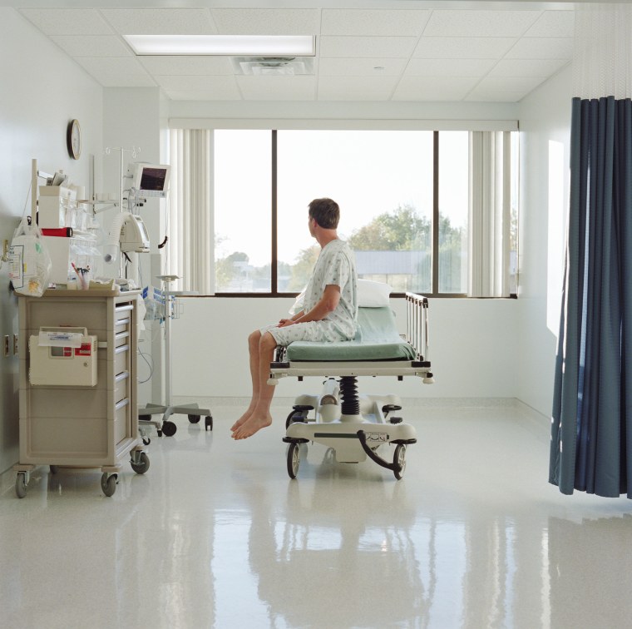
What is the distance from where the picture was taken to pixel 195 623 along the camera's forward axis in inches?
94.6

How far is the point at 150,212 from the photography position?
20.3ft

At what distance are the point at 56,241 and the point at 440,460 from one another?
2.58 m

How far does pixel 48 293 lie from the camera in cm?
375

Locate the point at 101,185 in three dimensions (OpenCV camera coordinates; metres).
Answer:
(-1.72, -1.04, 6.06)

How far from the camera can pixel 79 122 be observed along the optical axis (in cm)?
543

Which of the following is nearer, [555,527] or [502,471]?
[555,527]

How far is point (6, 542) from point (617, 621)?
2379 millimetres

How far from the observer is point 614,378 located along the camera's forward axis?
351 centimetres

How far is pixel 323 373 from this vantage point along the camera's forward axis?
402 cm

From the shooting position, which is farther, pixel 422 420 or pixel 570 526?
pixel 422 420

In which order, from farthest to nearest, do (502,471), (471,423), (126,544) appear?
(471,423) > (502,471) > (126,544)

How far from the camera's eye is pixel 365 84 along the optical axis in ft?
19.3

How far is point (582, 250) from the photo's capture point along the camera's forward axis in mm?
3547

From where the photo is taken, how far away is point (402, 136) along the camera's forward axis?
6.68 m

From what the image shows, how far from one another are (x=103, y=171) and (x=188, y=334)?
1517mm

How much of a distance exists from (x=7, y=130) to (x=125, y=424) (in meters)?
1.70

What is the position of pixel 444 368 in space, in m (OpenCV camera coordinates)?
(1.11, 0.47, 6.55)

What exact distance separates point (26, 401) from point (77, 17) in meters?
2.22

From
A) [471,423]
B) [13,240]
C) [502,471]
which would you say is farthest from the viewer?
[471,423]

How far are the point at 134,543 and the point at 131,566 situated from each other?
0.84 ft

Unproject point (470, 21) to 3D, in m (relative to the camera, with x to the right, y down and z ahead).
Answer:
(0.89, -1.69, 4.38)

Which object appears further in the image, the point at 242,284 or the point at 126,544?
the point at 242,284
